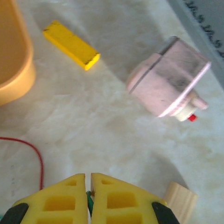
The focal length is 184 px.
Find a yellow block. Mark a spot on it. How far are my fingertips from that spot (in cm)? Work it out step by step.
Where the fingertips would meet: pixel (86, 183), depth ≈ 9.3 cm
Yellow block: pixel (71, 45), depth ≈ 26.9 cm
Forward = object depth - fingertip depth = 26.9 - 9.3 = 17.6 cm
Right of the fingertips ≈ -2.0 cm
Down from the fingertips ≈ -13.6 cm
Total distance = √(forward² + right² + down²) = √(17.6² + (-2.0)² + (-13.6)²) = 22.3 cm
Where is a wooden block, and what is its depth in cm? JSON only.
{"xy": [180, 198], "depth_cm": 21.2}
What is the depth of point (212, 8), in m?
0.314
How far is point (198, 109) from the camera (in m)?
0.257
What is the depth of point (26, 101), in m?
0.262
